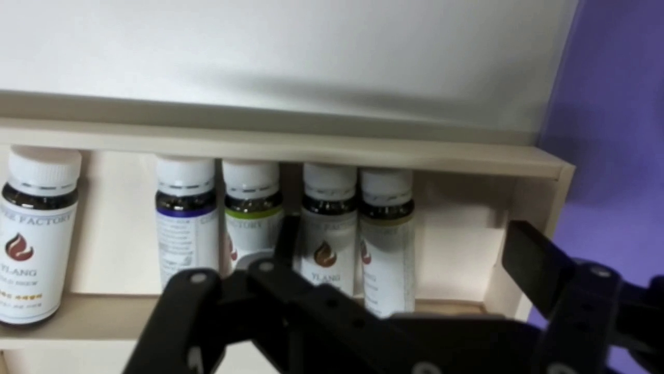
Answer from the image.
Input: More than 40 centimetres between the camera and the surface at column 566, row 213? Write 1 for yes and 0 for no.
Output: 0
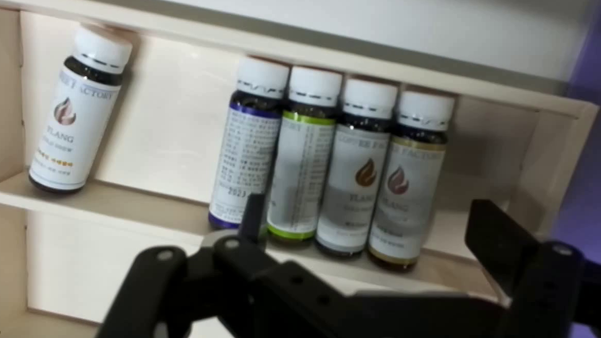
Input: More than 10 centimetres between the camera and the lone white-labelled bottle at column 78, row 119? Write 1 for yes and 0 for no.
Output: 1
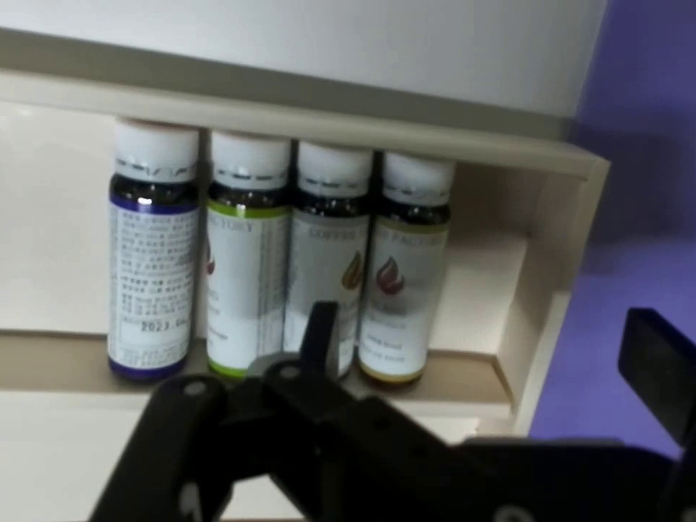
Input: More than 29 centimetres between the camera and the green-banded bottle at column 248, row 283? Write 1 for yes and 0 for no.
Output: 0
